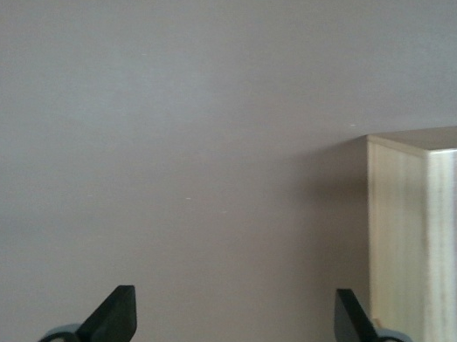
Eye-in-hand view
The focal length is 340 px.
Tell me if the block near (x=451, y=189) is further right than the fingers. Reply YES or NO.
YES

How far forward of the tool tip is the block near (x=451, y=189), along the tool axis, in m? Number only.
0.201

